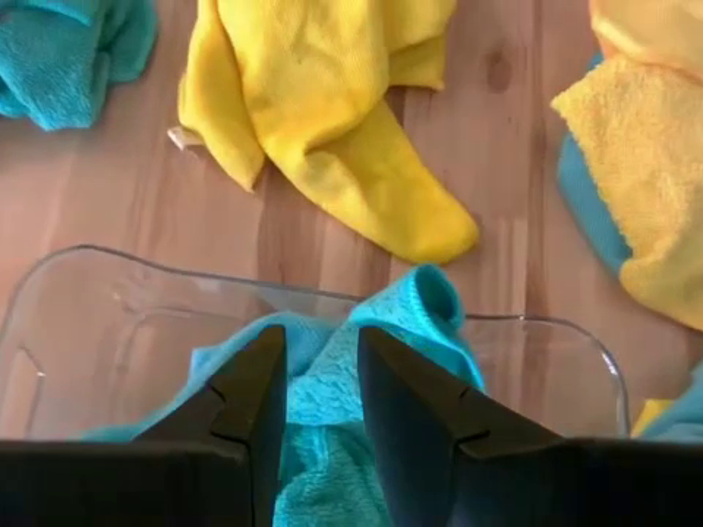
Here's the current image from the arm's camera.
What's the along-axis gap between the gripper tips and the teal cloth at pixel (400,316) in inches?
Still 3.2 in.
Which way, and how far, should the hand shift sideways to be centered on the teal cloth at pixel (400,316) in inches?
I'd say 1.5 in to the right.
